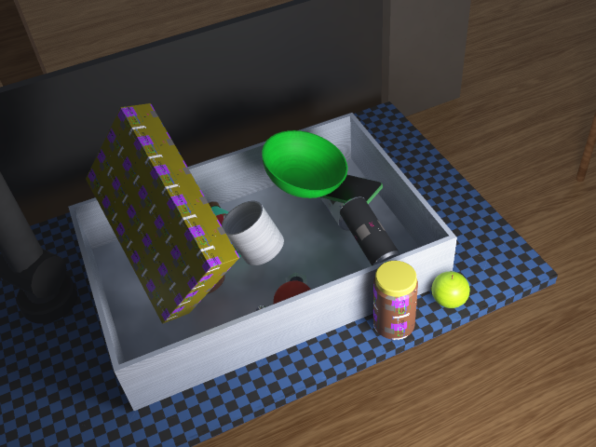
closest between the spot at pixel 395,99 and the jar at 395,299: The jar at 395,299.
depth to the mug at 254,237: 120 centimetres.
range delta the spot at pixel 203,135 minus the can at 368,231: 36 centimetres.
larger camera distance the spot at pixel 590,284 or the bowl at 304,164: The spot at pixel 590,284.
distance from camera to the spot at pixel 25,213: 149 centimetres.
